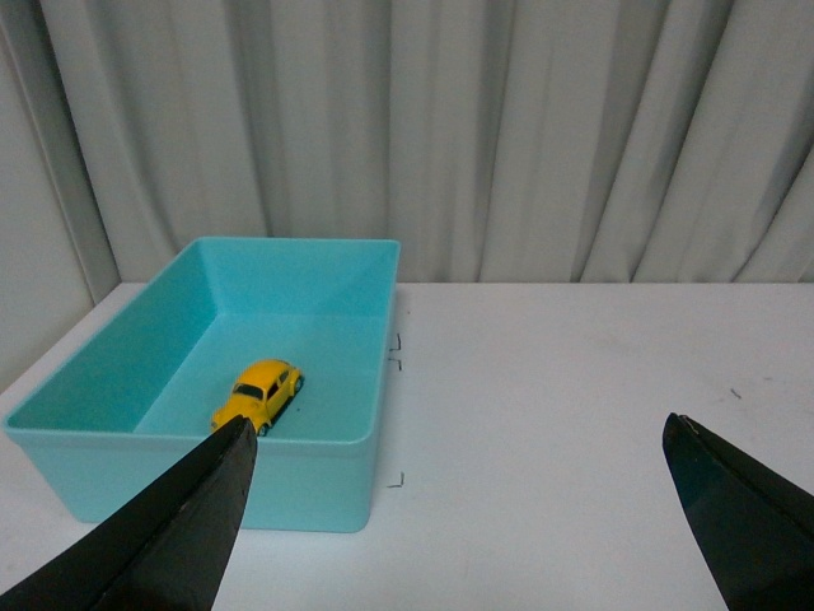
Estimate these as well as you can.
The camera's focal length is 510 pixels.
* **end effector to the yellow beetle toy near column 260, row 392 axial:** 0.26 m
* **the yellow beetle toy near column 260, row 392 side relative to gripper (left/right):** left
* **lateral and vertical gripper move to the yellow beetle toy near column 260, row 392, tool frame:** left by 0.13 m, then down by 0.20 m
